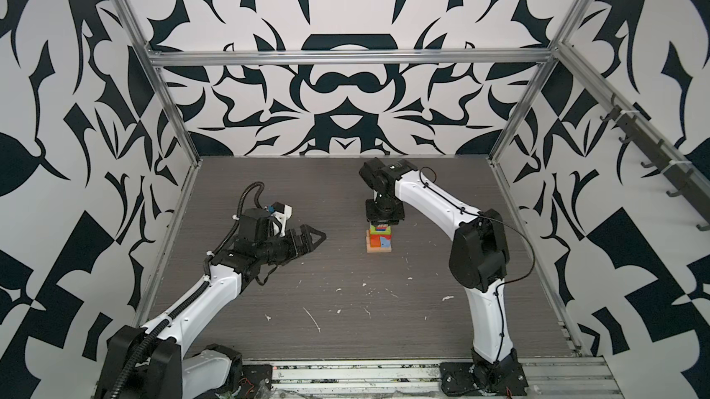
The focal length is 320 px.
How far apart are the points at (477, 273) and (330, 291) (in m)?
0.453
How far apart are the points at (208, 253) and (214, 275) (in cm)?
9.2
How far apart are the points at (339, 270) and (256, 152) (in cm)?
59.9
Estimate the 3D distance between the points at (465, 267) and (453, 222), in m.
0.083
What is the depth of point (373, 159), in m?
0.803
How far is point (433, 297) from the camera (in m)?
0.886
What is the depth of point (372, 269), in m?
0.952
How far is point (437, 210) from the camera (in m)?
0.607
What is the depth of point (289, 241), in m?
0.739
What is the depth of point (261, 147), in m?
1.249
